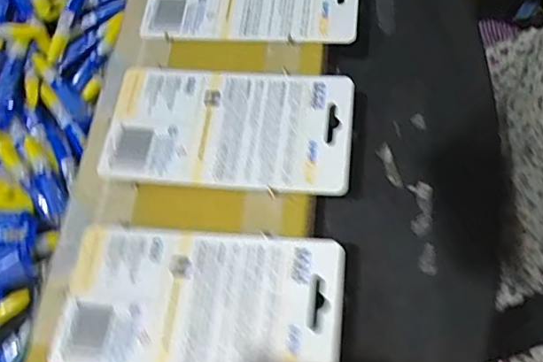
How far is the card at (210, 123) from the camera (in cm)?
37.4
